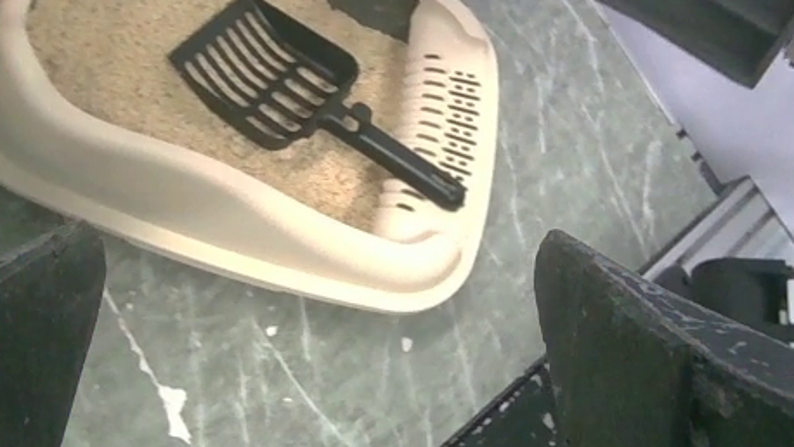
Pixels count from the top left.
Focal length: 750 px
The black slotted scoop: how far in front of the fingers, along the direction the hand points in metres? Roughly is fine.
0.32 metres more.
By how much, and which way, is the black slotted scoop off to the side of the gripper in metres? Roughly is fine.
Around 0.06 metres left.
